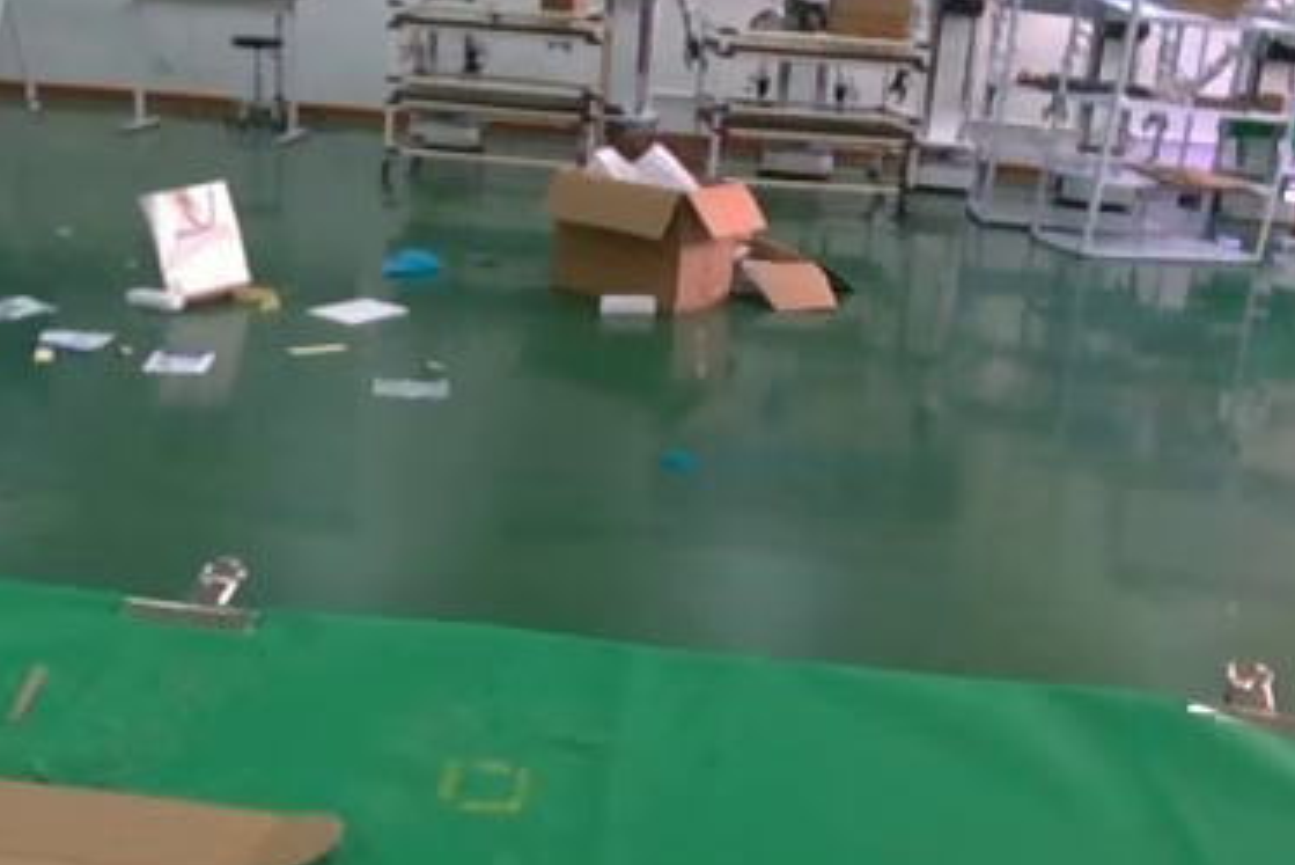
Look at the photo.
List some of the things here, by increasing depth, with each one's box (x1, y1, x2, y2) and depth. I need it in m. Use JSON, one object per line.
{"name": "open brown cardboard box", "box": [549, 170, 764, 316], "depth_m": 4.468}
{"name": "black stool", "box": [233, 35, 288, 129], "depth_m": 7.758}

